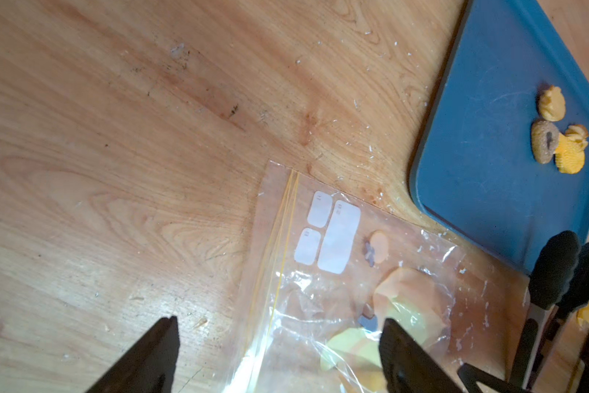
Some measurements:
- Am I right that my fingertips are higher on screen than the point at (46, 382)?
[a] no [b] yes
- [b] yes
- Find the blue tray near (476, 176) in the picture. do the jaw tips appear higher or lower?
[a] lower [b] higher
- [a] lower
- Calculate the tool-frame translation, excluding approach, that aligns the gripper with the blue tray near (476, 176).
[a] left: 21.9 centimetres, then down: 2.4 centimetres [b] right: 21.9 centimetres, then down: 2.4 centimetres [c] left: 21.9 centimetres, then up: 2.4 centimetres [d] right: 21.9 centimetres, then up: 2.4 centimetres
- [b] right: 21.9 centimetres, then down: 2.4 centimetres
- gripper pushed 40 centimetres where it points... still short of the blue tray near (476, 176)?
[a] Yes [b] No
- [b] No
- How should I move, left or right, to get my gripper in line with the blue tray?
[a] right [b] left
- [a] right
